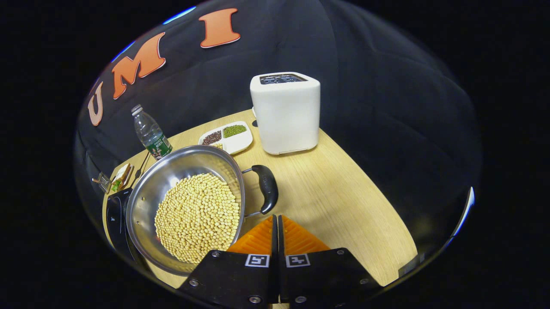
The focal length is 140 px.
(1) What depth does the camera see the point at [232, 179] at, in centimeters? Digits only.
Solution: 23.6
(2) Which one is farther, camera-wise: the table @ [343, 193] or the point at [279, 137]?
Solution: point at [279, 137]
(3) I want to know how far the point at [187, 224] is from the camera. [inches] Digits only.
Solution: 7.6
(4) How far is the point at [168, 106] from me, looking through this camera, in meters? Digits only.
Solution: 0.444
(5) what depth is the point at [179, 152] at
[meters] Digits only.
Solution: 0.254
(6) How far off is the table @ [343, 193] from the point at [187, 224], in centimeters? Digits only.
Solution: 29.8
